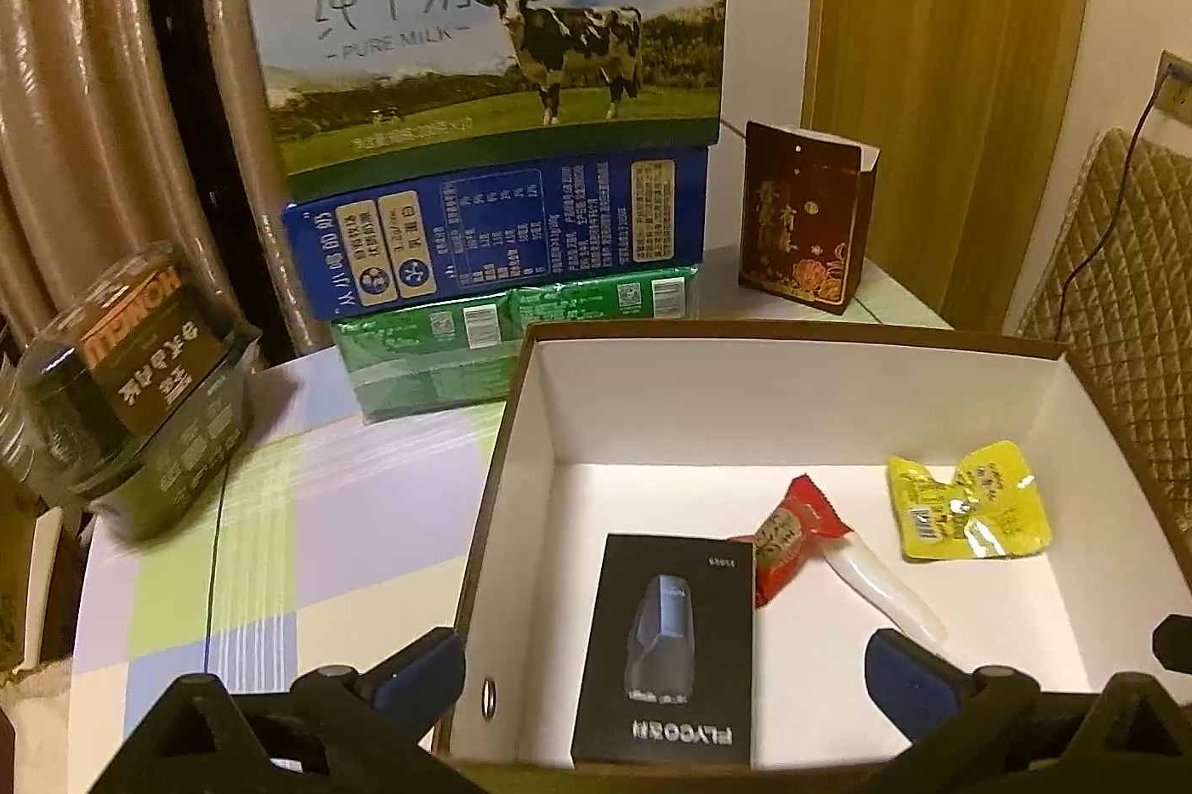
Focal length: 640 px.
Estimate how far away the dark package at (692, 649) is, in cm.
30.4
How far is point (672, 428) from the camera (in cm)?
39.8
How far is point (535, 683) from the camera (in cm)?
32.7
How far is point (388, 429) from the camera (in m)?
0.47
